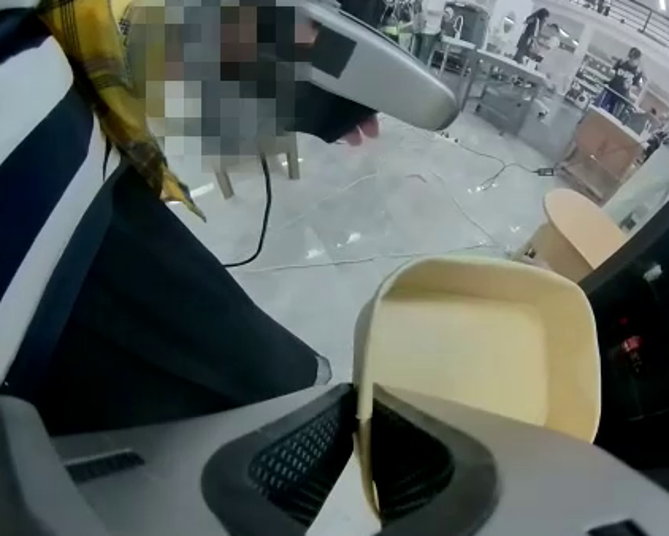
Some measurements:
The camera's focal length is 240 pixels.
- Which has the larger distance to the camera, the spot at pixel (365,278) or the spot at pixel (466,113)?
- The spot at pixel (466,113)
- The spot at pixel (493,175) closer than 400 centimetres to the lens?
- Yes
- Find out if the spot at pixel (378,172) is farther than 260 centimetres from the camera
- No
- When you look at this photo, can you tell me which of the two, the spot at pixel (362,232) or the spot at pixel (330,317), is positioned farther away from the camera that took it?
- The spot at pixel (362,232)
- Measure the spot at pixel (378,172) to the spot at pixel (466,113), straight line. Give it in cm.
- Approx. 211.6 centimetres
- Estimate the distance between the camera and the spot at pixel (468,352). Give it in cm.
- Approx. 13.6 centimetres
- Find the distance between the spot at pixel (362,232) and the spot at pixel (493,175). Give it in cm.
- Approx. 133.3 centimetres
